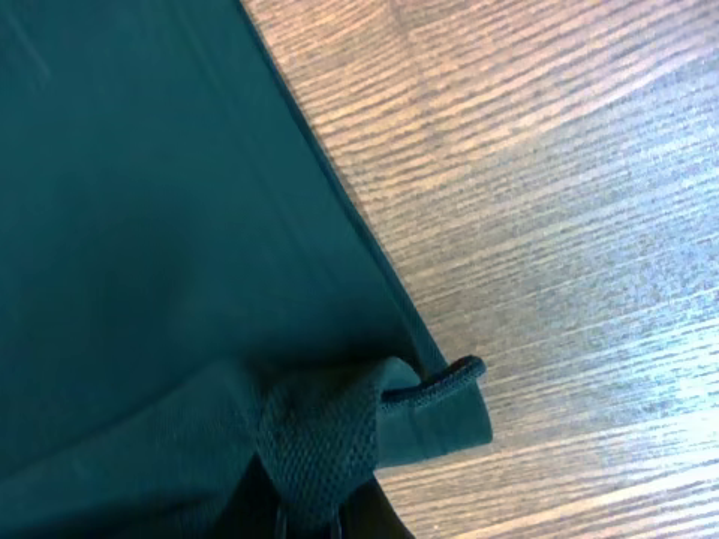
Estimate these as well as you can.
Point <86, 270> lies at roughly 18cm from the camera.
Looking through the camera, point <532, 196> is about 16cm away.
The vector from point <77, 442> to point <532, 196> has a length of 20cm.
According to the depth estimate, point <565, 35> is 15cm from the camera.
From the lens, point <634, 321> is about 16cm away.
